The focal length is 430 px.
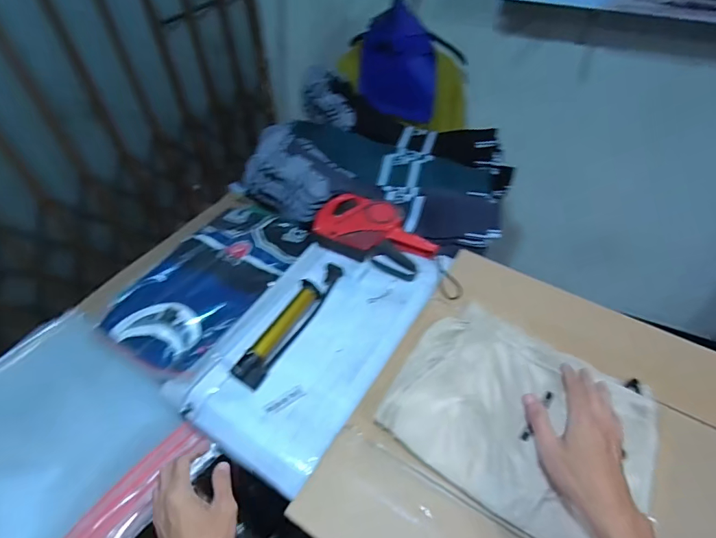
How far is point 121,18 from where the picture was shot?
57.34 inches

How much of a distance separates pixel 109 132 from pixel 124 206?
0.282 m

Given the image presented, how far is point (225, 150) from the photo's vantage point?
6.602 feet

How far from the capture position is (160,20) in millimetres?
1572

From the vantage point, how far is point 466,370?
2.032 feet

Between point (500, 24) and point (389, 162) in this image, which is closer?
point (389, 162)

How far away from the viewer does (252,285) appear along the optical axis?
2.696 feet

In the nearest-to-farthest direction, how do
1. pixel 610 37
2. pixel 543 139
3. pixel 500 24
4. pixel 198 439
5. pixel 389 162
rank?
pixel 198 439 < pixel 389 162 < pixel 610 37 < pixel 500 24 < pixel 543 139

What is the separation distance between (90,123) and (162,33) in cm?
42.3

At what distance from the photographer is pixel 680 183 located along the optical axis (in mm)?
1534

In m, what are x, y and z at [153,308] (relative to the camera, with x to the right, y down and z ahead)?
(-0.370, 0.071, 0.796)

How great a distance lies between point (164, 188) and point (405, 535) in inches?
67.17

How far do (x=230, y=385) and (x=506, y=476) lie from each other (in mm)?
389

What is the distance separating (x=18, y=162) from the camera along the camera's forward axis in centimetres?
137.4

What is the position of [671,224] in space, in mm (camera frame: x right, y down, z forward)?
(1176, -166, 1594)

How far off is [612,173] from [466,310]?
1.397 metres

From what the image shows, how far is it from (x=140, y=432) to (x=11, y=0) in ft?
4.130

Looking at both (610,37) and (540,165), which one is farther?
(540,165)

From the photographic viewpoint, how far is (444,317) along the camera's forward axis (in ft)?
2.248

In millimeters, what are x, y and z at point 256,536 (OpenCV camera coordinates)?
(-161, 425, 699)

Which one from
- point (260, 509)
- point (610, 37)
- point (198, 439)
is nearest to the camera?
point (198, 439)

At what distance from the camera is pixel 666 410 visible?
59.7 cm

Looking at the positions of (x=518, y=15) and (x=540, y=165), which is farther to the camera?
(x=540, y=165)
